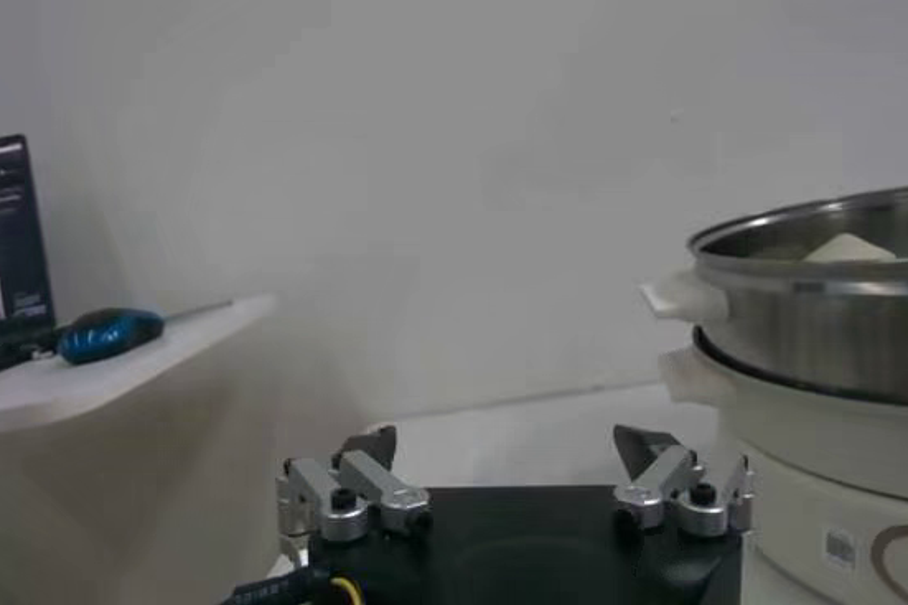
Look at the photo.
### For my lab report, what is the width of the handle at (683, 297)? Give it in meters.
0.048 m

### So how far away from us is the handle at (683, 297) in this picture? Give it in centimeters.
36.3 cm

